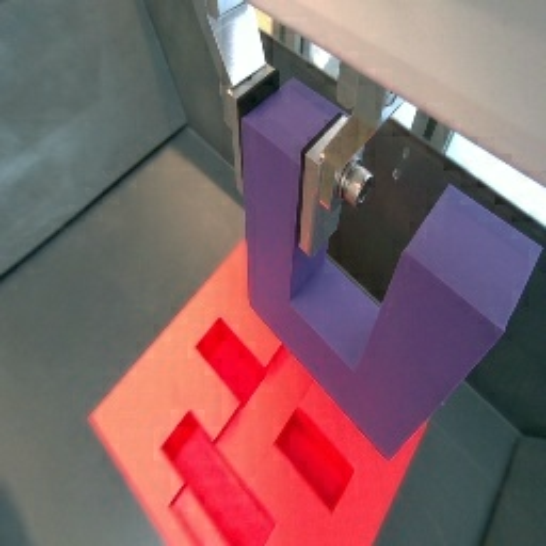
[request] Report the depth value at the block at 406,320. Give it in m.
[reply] 0.115
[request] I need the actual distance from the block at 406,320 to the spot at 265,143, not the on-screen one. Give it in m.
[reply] 0.071
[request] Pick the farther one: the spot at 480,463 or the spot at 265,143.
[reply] spot at 480,463
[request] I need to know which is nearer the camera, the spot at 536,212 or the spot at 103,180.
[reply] spot at 536,212
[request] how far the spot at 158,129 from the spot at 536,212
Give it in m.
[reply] 0.471
